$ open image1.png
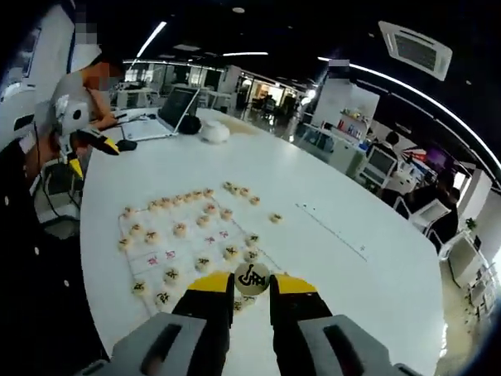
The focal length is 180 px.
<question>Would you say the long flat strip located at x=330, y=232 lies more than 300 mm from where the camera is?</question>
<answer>yes</answer>
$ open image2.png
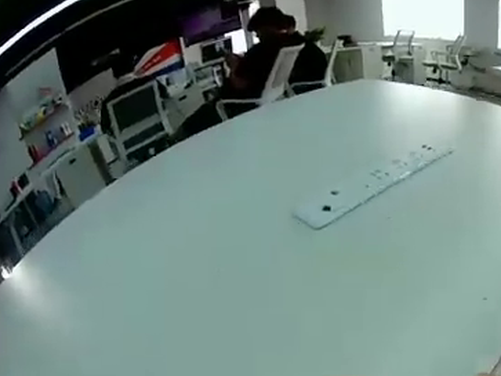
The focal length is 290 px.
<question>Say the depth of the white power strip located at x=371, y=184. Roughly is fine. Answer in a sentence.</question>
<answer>The white power strip located at x=371, y=184 sits about 363 mm away.</answer>
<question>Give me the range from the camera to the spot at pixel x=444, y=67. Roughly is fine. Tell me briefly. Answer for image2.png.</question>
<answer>3169 mm or so.</answer>
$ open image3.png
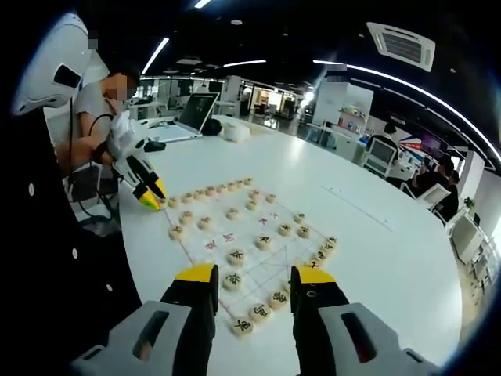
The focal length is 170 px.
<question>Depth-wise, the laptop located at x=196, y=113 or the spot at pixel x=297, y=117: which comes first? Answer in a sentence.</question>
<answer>The laptop located at x=196, y=113 is in front.</answer>
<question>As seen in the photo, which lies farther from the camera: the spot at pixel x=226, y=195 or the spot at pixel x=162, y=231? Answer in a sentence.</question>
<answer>The spot at pixel x=226, y=195, it's more distant.</answer>
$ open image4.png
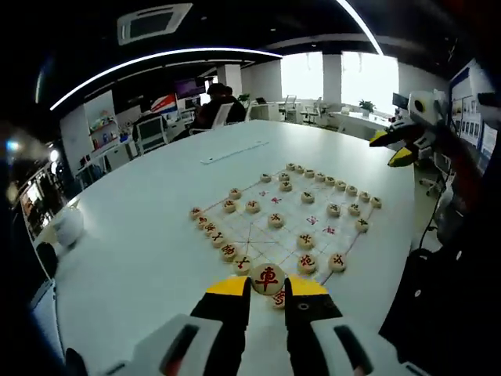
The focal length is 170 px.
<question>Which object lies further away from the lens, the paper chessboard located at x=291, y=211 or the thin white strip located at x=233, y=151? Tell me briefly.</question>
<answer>Looks like the thin white strip.</answer>
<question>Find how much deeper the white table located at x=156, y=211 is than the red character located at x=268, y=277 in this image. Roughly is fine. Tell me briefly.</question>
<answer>About 209 mm further away.</answer>
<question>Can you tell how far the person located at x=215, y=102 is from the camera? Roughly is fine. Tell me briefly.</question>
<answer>About 1626 mm from the camera.</answer>
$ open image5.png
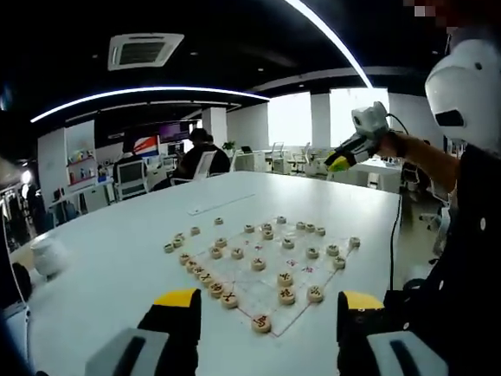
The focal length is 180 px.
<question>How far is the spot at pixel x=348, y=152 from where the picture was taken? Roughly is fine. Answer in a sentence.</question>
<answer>It's 352 mm away.</answer>
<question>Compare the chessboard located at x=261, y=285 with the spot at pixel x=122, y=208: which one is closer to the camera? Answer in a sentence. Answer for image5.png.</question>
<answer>The nearer one is the chessboard located at x=261, y=285.</answer>
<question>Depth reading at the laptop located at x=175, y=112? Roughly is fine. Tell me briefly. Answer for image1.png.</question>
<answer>Estimated at 800 mm.</answer>
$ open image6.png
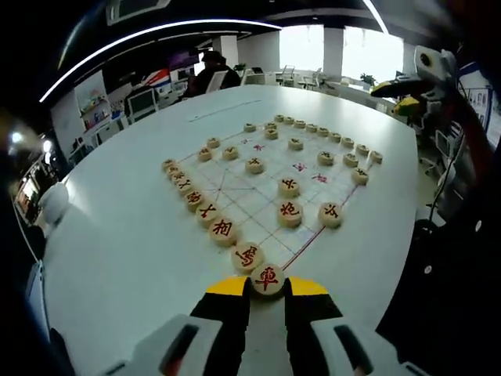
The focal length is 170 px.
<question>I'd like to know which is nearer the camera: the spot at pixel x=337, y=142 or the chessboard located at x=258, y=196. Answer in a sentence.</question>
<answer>The chessboard located at x=258, y=196 is closer to the camera.</answer>
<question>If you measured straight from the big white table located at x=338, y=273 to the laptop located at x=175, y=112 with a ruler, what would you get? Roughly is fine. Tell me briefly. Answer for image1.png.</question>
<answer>Approximately 967 mm.</answer>
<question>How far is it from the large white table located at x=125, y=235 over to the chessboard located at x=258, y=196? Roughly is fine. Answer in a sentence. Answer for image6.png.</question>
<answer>The distance is about 185 mm.</answer>
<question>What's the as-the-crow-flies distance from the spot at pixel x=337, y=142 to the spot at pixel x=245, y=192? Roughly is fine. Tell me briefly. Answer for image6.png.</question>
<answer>Approximately 218 mm.</answer>
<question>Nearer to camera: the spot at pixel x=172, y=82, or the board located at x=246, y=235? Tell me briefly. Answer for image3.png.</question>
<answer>Closer: the board located at x=246, y=235</answer>
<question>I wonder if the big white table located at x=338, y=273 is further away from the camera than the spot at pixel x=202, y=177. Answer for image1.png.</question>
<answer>no</answer>
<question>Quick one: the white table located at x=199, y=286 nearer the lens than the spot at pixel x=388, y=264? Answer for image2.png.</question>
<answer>no</answer>
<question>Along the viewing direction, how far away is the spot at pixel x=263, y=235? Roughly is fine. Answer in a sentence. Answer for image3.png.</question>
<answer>It's roughly 306 mm from the lens.</answer>
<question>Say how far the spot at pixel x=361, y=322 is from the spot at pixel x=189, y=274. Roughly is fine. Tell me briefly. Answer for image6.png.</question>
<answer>Approximately 157 mm.</answer>
